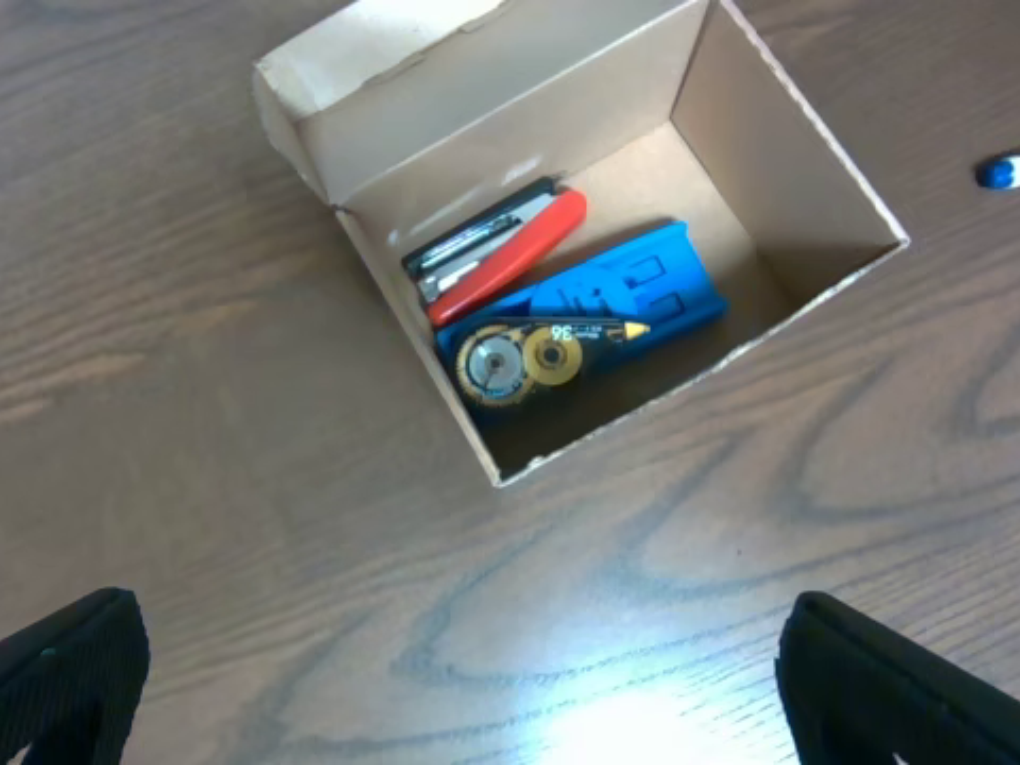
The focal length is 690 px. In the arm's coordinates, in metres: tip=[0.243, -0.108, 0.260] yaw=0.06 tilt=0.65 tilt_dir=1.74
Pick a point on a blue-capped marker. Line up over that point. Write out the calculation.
Blue-capped marker: pixel (1014, 171)
Going straight down, the gripper lands at: (494, 543)
Offset right in the image ≈ 0.269 m
Offset up in the image ≈ 0.190 m
Image right, in the arm's axes = (cos(yaw), sin(yaw)) = (cos(0.06), sin(0.06)) = (0.998, 0.060)
Image up, in the arm's axes = (-sin(yaw), cos(yaw)) = (-0.060, 0.998)
Move = offset right × image right + offset up × image up = 0.269 × (0.998, 0.060) + 0.190 × (-0.060, 0.998) = (0.257, 0.206) m
New position = tip + move = (0.243, -0.108) + (0.257, 0.206) = (0.500, 0.098) m
Length of the move = √(0.257² + 0.206²) = 0.329 m
Already lined up (within 0.02 m)? 0.329 ≥ 0.02, so no
